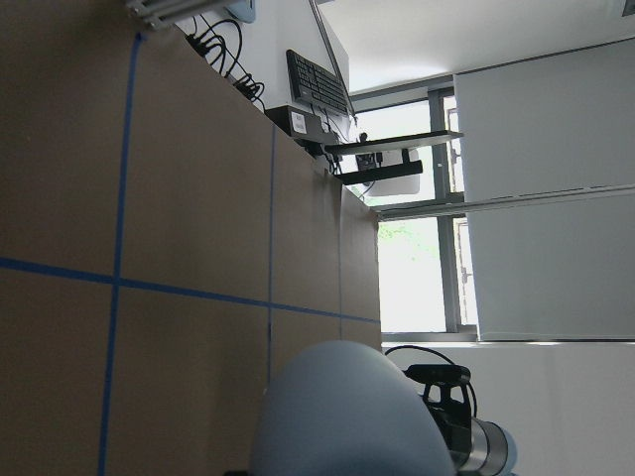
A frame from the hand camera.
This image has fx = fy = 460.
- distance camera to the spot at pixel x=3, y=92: 0.473 m
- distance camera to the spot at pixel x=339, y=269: 1.330 m
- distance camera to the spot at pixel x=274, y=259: 0.975 m
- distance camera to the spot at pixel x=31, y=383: 0.476 m
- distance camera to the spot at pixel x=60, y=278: 0.517 m
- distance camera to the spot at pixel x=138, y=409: 0.605 m
